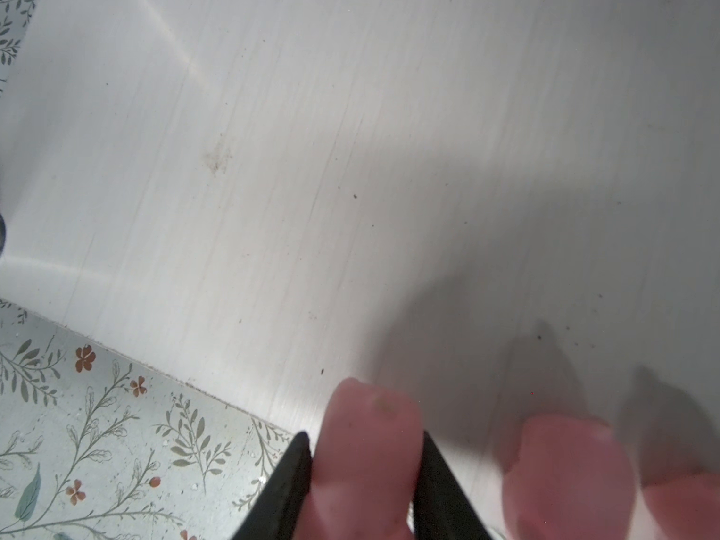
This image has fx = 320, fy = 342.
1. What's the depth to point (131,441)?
8.1 in
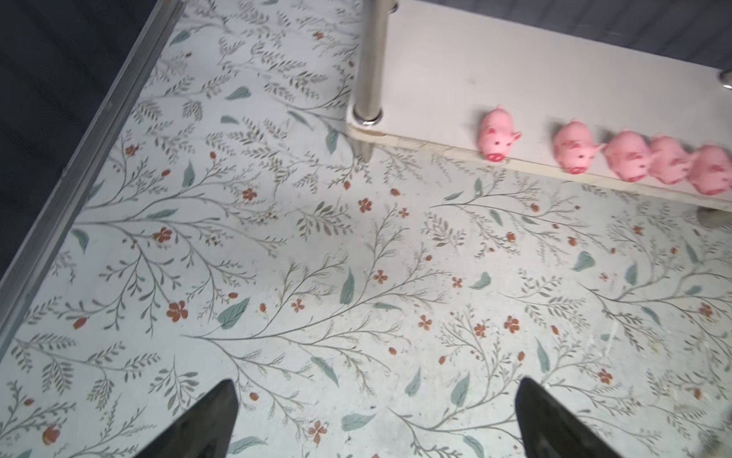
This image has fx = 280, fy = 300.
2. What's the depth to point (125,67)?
16.5 in
